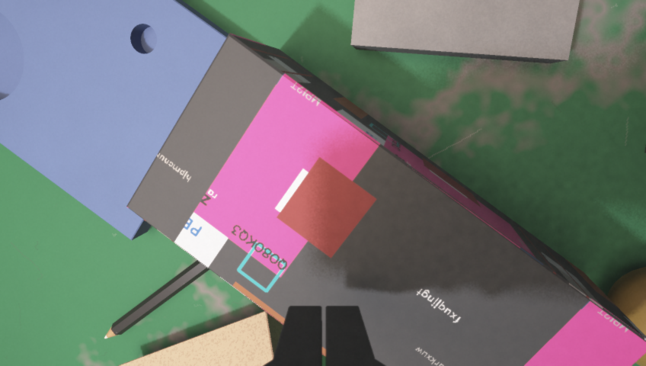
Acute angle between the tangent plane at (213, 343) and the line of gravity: 51°
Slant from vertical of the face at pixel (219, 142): 90°
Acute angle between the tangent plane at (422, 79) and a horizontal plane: 0°
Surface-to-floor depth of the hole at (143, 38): 0.9 cm
